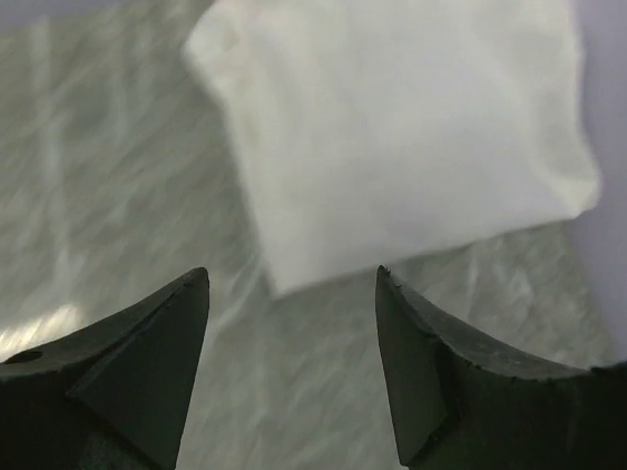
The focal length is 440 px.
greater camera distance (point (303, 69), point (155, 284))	Point (303, 69).
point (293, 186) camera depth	31.2 centimetres.
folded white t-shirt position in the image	(409, 117)
